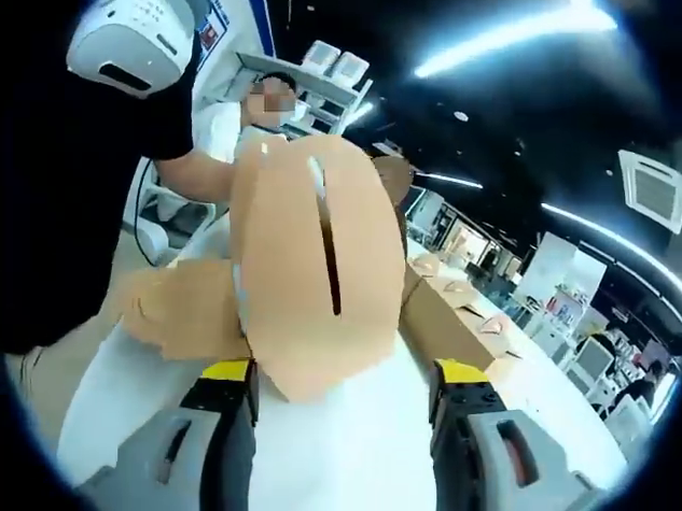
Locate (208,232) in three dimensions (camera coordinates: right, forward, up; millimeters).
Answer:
(-225, 338, 39)

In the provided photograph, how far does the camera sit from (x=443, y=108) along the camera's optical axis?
258.4 cm

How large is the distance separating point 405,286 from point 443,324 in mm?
119

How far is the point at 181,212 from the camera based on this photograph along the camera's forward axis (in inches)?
28.06

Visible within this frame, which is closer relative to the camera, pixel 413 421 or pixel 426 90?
pixel 413 421

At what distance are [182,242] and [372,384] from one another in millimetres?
846

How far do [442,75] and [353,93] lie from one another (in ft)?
4.099

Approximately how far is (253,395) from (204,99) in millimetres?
2716

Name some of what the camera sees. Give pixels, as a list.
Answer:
- paper box [314,275]

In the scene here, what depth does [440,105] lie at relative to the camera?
2.578 m

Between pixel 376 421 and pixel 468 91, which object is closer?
pixel 376 421

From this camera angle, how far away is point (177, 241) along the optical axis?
0.711m

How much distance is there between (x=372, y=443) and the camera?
0.445ft

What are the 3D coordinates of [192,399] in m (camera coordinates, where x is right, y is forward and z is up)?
(-0.056, 0.059, -0.054)

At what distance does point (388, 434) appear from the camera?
150mm

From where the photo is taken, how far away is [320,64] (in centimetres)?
169.6

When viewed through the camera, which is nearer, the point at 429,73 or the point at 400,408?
the point at 400,408

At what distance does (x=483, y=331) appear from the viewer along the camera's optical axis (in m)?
0.231
